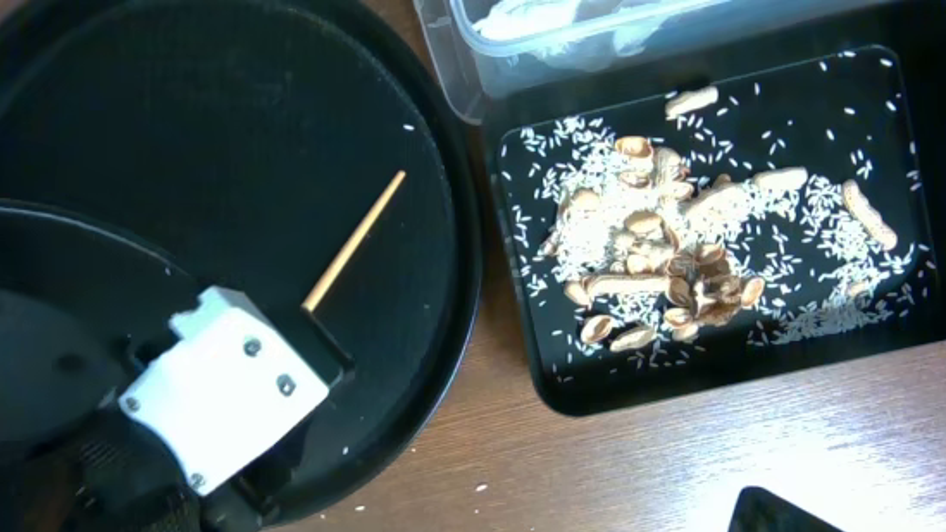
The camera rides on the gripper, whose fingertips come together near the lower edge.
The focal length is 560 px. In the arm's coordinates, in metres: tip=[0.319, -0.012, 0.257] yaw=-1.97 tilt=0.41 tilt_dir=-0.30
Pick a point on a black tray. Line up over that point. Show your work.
Black tray: at (919, 71)
Going straight down, the gripper lands at: (480, 355)
Gap right in the image ≈ 0.260 m
Gap up in the image ≈ 0.173 m
Image right, in the arm's axes = (cos(yaw), sin(yaw)) = (cos(-1.97), sin(-1.97)) = (-0.389, -0.921)
Image up, in the arm's axes = (-sin(yaw), cos(yaw)) = (0.921, -0.389)
Move = gap right × image right + gap up × image up = 0.260 × (-0.389, -0.921) + 0.173 × (0.921, -0.389) = (0.058, -0.307) m
Goal = tip + move = (0.319, -0.012) + (0.058, -0.307) = (0.377, -0.319) m
Length of the move = √(0.058² + (-0.307)²) = 0.312 m
Already lined up (within 0.02 m)? 0.312 ≥ 0.02, so no
